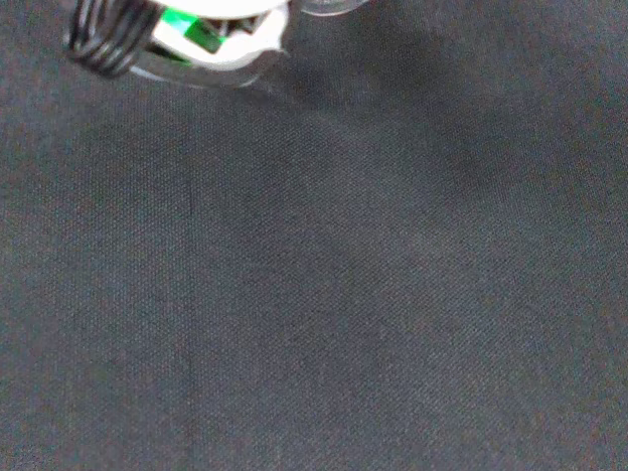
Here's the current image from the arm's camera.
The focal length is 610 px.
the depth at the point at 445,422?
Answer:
14.0 centimetres
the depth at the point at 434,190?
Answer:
16.0 centimetres
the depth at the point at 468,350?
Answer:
14.7 centimetres
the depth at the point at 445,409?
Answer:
14.1 centimetres
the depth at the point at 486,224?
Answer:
16.0 centimetres
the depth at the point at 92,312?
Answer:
13.3 centimetres
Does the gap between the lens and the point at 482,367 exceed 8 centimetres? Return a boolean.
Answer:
true
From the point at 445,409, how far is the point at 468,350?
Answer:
1.5 centimetres
